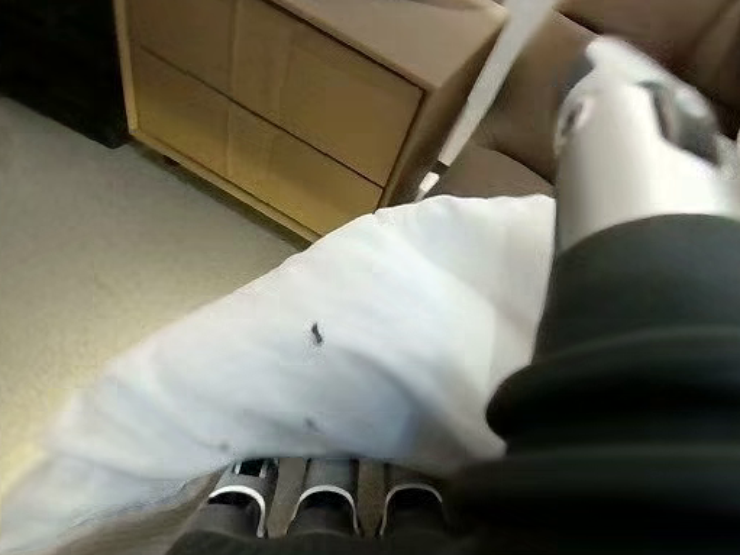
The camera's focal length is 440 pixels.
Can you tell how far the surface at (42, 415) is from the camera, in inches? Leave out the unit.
19.1
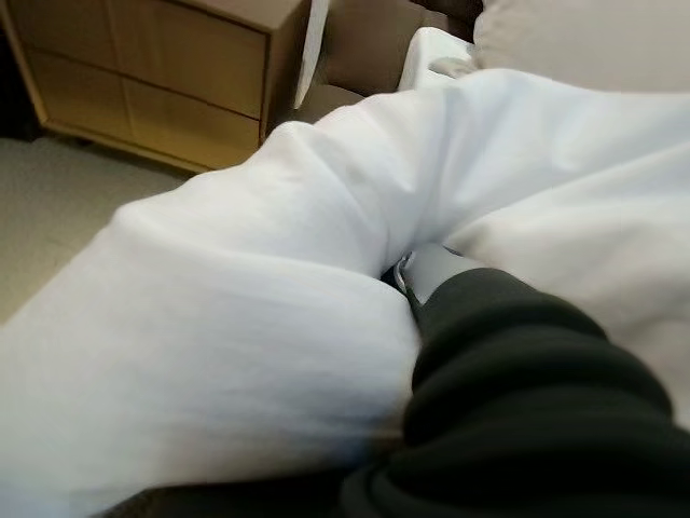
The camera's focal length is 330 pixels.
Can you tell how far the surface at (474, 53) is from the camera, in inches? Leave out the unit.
18.8
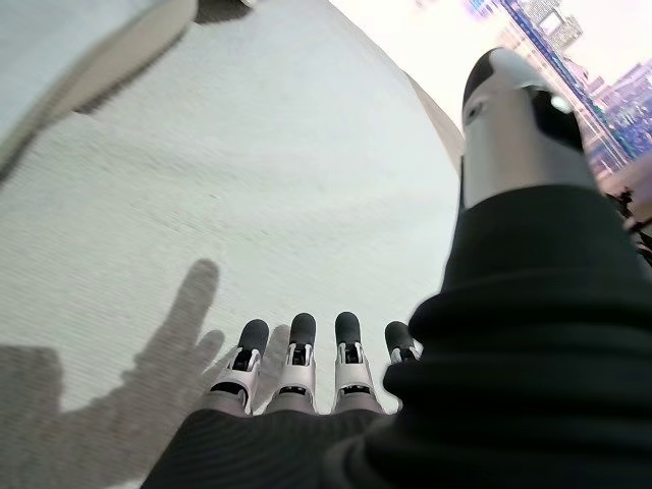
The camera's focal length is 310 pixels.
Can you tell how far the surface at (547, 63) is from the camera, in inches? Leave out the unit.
54.0
